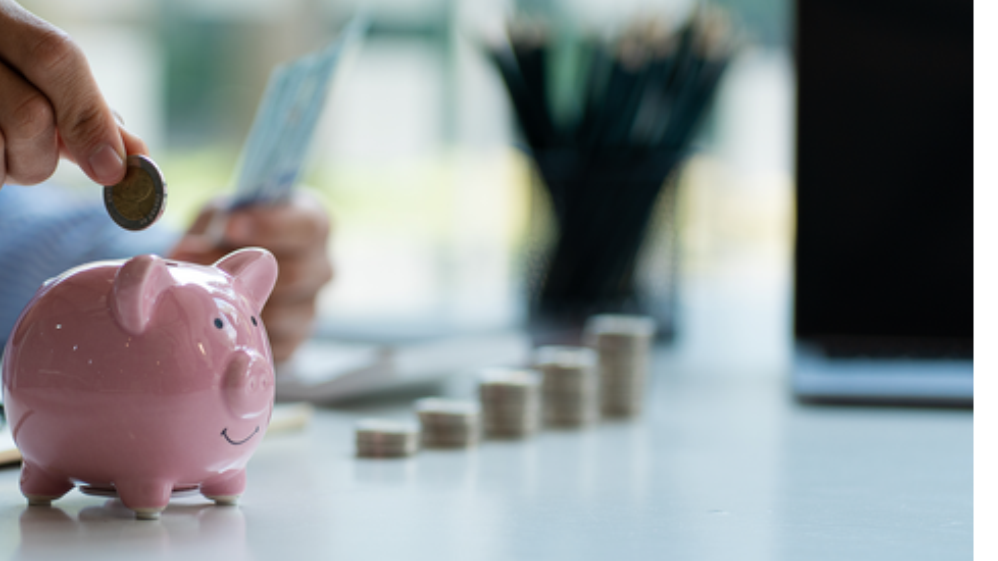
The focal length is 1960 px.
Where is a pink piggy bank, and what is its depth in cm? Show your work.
Pixel: (141, 380)
Edges: (19, 447), (278, 274)
Apparent size = √((278 - 19)² + (447 - 274)²) = 311 px
True size ≈ 10.0 cm
Depth = focal length · true size / apparent size = 1960 · 10.0 / 311 = 63.0 cm
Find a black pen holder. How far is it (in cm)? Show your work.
Pixel: (605, 239)
Edges: (576, 331), (623, 151)
Apparent size = √((623 - 576)² + (331 - 151)²) = 186 px
True size ≈ 10.0 cm
Depth = focal length · true size / apparent size = 1960 · 10.0 / 186 = 105.4 cm
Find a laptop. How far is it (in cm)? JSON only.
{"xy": [882, 190], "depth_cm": 92.0}
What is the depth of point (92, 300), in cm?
63.0
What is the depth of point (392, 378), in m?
0.872
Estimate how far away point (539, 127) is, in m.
1.062
